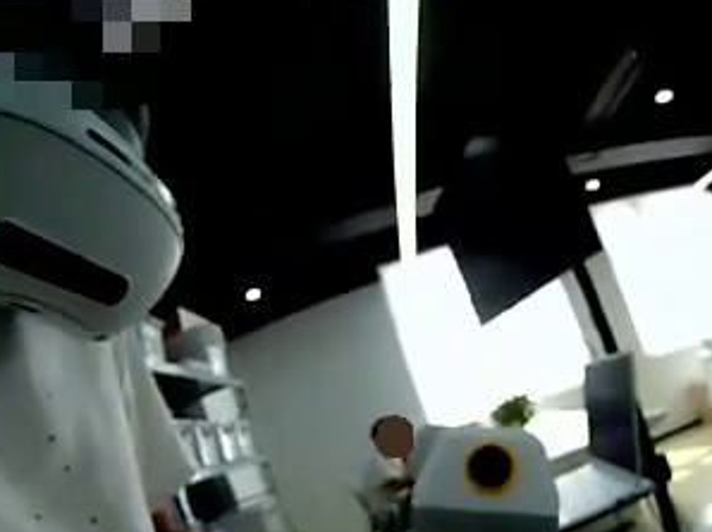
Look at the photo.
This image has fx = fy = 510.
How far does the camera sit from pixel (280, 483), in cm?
416.4 centimetres.
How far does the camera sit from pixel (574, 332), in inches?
164.4 inches.
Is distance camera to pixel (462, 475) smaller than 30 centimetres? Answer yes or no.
Yes.
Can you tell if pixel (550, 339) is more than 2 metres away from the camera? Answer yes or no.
Yes.
